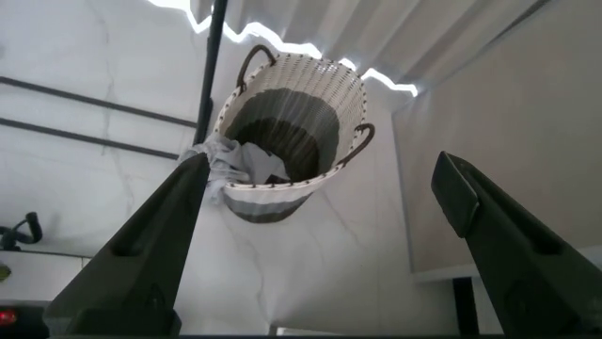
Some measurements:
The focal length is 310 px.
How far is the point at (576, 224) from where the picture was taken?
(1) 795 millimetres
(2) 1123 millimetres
1
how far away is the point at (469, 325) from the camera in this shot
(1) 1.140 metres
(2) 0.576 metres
1
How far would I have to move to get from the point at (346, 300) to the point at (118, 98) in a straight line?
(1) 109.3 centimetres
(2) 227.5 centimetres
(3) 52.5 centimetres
1
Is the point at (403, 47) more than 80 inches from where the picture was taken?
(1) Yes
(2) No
2
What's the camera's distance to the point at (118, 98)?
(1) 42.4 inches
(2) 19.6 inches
1
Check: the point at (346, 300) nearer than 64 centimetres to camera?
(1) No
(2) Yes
1
